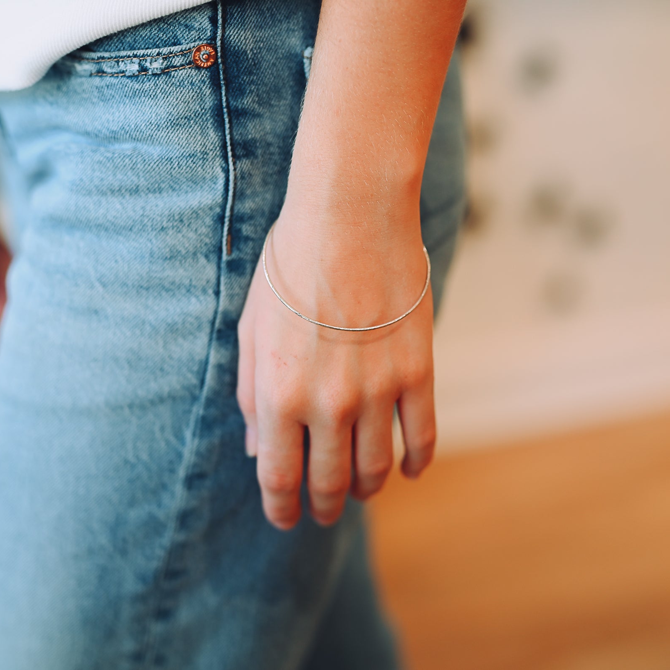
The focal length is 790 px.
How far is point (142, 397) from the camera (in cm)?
34.7
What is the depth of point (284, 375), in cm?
31.8
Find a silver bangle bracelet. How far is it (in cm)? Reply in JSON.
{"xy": [338, 327], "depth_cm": 31.6}
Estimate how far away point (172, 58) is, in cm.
30.7
